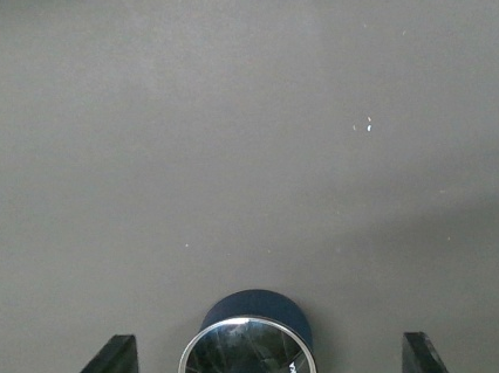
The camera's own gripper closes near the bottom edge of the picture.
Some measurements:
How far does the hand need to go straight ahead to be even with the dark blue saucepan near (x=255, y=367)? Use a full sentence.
Along the gripper's pointing direction, the dark blue saucepan near (x=255, y=367) lies ahead of the fingertips by 38.0 centimeters.
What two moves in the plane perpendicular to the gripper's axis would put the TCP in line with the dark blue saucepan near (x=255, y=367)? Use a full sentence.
The alignment correction needed for the dark blue saucepan near (x=255, y=367) in the gripper's own frame is 4.5 centimeters to the left and 19.1 centimeters down.
